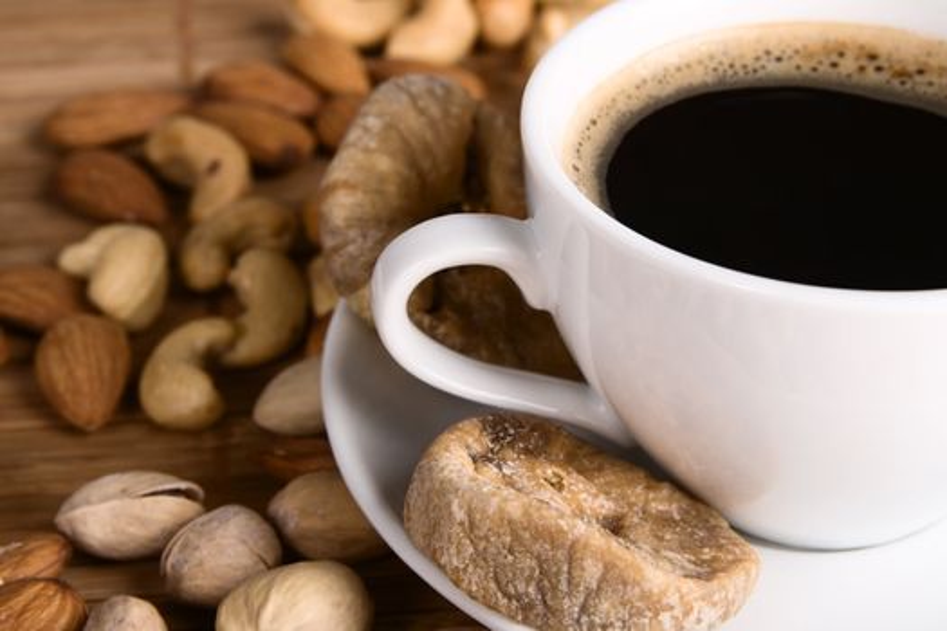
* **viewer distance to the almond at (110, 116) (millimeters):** 376
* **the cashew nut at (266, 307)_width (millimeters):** 10
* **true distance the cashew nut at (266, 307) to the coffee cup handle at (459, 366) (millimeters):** 59
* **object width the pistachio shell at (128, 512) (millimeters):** 11
